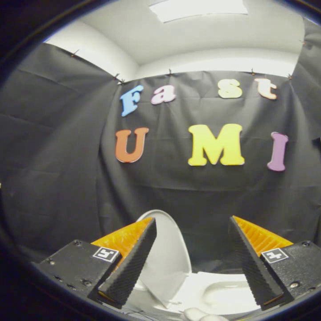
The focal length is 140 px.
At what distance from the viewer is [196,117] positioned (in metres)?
1.06

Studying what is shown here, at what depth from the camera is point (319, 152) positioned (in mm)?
532

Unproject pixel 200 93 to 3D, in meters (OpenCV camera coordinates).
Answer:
(0.313, -0.674, 1.097)

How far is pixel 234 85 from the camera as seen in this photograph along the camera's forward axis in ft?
3.12

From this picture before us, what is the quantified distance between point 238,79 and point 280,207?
4.274ft

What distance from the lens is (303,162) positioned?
0.62 meters

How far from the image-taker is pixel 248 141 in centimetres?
86.7

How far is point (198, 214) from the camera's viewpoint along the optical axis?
0.97 metres

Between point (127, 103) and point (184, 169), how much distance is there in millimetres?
994

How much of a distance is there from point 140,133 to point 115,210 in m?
0.85

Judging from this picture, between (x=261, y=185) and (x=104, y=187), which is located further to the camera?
(x=104, y=187)

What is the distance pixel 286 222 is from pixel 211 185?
688mm

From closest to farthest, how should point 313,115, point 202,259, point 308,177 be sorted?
point 313,115
point 308,177
point 202,259

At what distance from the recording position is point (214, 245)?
2.899 feet

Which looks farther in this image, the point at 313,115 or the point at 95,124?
the point at 95,124

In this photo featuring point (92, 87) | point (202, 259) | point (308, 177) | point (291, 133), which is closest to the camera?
point (308, 177)

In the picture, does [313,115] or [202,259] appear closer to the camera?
[313,115]

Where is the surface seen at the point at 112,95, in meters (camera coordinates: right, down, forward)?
(-0.598, -0.836, 1.438)

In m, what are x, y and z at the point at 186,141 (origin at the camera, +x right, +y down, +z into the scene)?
(0.190, -0.165, 1.068)

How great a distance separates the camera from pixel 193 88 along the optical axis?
114.0 cm

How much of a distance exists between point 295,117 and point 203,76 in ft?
3.11

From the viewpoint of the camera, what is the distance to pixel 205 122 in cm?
102.3

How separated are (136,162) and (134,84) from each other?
104.3 cm
